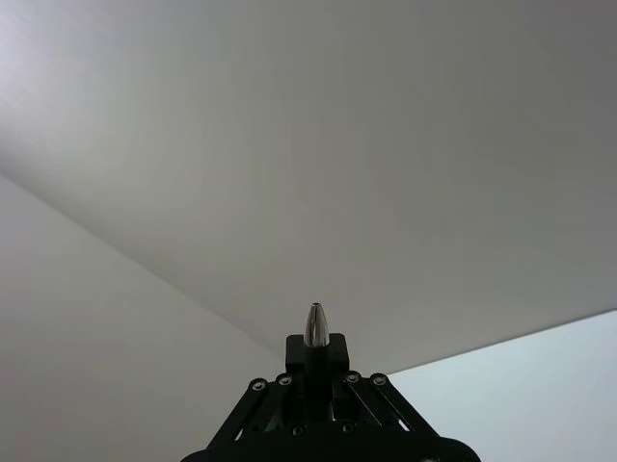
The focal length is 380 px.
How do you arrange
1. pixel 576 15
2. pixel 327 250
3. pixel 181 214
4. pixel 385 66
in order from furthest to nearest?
pixel 181 214 → pixel 327 250 → pixel 385 66 → pixel 576 15

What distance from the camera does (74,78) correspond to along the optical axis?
1.440 ft

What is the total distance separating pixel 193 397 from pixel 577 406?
0.654 meters

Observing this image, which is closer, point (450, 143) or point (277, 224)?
point (450, 143)

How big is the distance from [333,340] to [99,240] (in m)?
0.794

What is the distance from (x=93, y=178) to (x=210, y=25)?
16.00 inches

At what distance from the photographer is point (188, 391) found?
2.477 feet

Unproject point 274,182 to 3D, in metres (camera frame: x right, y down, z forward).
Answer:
(-0.036, -0.055, 0.424)

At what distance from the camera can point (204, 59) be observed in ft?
1.114

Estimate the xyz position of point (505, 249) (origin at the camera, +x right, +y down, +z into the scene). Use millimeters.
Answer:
(186, 17, 354)

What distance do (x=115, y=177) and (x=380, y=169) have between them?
0.424 metres

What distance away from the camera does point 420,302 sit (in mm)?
476

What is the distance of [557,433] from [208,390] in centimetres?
62.2

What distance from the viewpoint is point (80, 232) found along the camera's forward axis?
803 millimetres

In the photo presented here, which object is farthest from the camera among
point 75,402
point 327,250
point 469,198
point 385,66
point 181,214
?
point 75,402

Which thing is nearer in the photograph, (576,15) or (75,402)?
(576,15)

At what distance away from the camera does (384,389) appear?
0.434 feet

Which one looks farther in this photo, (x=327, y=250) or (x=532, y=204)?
(x=327, y=250)

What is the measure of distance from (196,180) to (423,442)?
440mm

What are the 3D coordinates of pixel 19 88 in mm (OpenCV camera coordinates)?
(-385, -193, 505)

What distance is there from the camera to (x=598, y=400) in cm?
31.6

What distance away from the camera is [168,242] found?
66.6 cm

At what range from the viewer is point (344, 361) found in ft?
0.480
